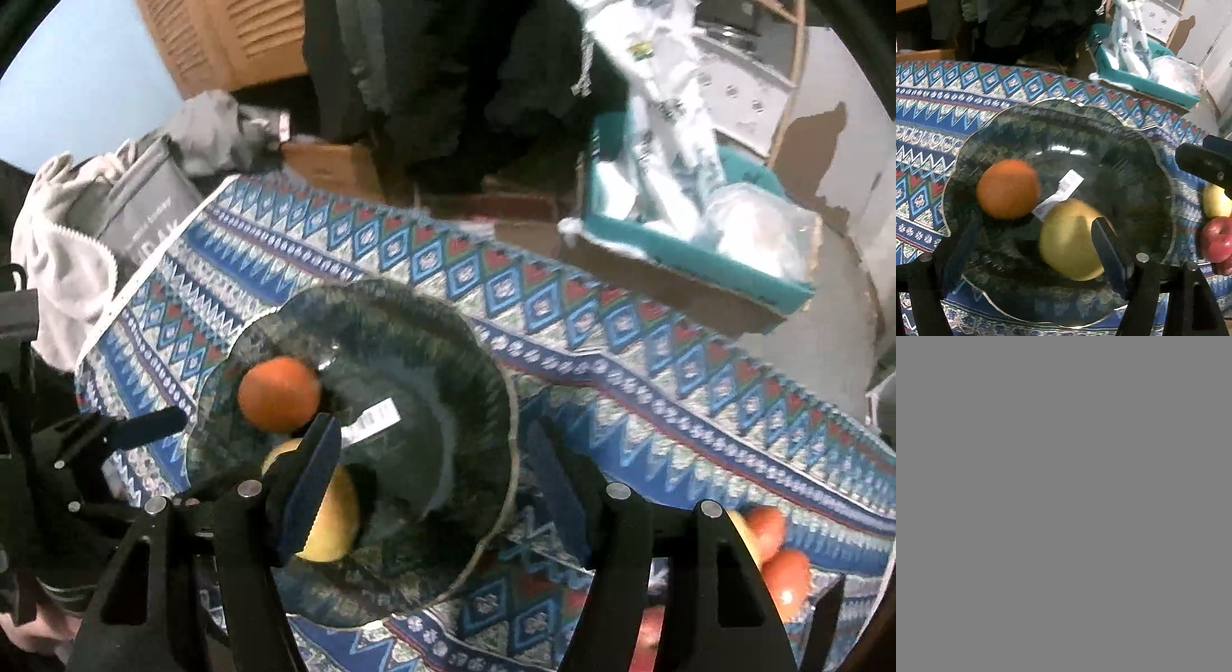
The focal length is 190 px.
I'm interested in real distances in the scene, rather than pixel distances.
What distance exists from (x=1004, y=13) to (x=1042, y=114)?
312 mm

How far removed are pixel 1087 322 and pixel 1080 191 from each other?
15.1 centimetres

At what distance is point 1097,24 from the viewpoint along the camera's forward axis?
17.80 inches

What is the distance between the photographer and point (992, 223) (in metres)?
0.193

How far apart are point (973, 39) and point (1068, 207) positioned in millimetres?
572

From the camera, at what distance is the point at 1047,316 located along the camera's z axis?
0.420ft

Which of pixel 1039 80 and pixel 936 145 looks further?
pixel 1039 80

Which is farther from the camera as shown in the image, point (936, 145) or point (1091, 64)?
point (1091, 64)

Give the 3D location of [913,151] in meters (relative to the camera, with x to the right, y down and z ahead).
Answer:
(-0.207, -0.025, 0.199)

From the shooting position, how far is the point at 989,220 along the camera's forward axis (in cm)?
19.2

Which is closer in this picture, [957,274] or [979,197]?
[957,274]

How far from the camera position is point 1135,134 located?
0.223m

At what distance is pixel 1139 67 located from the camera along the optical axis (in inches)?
17.45

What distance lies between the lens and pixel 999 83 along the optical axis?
0.855 feet

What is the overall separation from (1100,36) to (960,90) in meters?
0.455

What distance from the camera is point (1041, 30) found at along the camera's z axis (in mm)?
443

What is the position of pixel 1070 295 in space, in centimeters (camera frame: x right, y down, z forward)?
(1.3, 14.0, 17.4)

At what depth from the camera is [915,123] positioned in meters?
0.211

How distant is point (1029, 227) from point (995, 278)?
6.9 cm

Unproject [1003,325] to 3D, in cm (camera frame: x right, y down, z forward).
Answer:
(-5.2, 15.9, 13.2)

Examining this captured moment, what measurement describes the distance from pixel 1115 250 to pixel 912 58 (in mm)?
866

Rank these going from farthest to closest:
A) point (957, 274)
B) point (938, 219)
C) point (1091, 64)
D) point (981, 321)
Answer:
point (1091, 64), point (938, 219), point (981, 321), point (957, 274)

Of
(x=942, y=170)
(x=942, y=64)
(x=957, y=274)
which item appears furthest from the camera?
(x=942, y=64)
